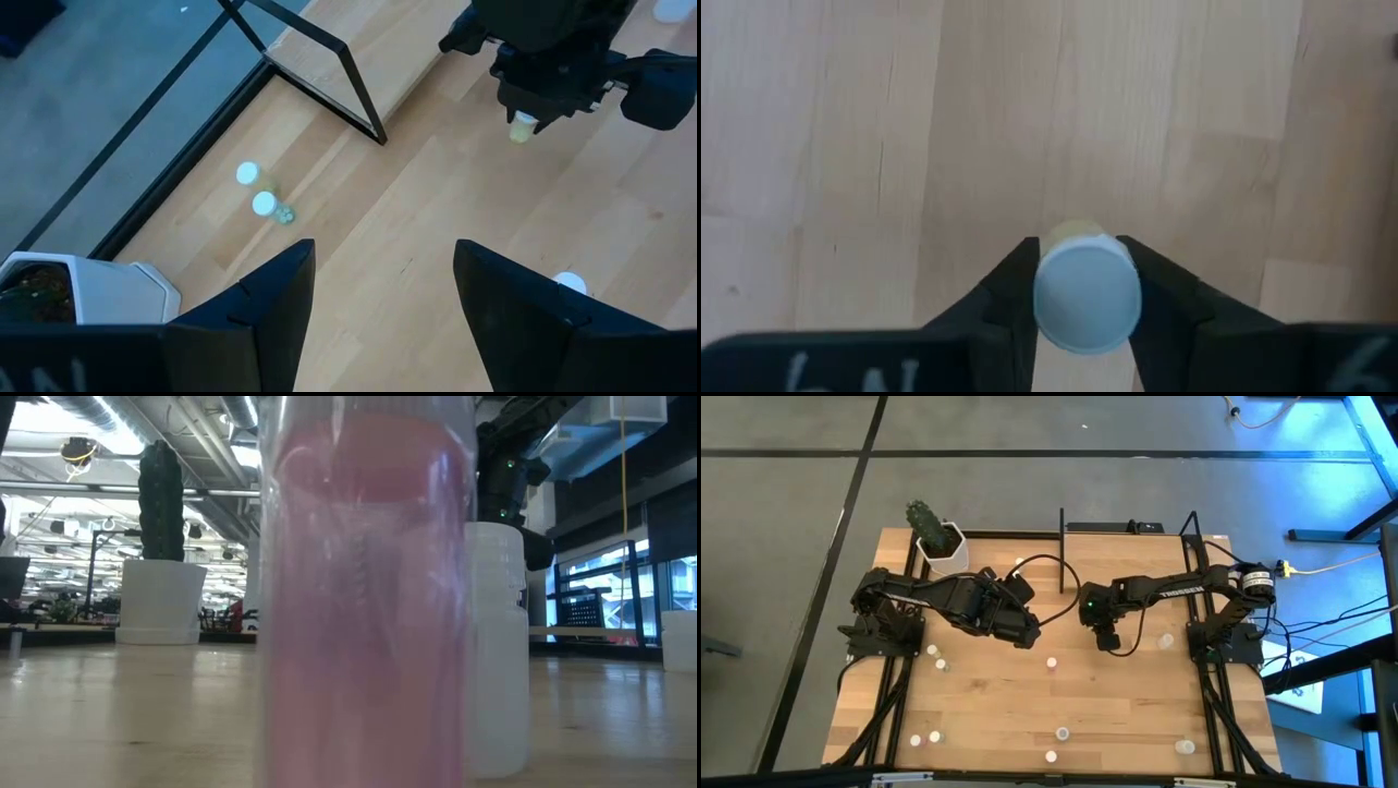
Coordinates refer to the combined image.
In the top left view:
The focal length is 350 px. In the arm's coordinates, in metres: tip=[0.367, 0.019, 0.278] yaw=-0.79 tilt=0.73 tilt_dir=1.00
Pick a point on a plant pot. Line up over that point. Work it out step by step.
Plant pot: pixel (93, 288)
Where the gripper would land: (415, 309)
Offset right in the image ≈ -0.298 m
Offset up in the image ≈ 0.016 m
Image right, in the arm's axes = (cos(yaw), sin(yaw)) = (cos(-0.79), sin(-0.79)) = (0.704, -0.710)
Image up, in the arm's axes = (-sin(yaw), cos(yaw)) = (0.710, 0.704)
Move = offset right × image right + offset up × image up = -0.298 × (0.704, -0.710) + 0.016 × (0.710, 0.704) = (-0.198, 0.223) m
Goal = tip + move = (0.367, 0.019) + (-0.198, 0.223) = (0.169, 0.242) m
Length of the move = √((-0.198)² + 0.223²) = 0.298 m
Lined up to begin with (within 0.02 m)? 0.298 ≥ 0.02, so no
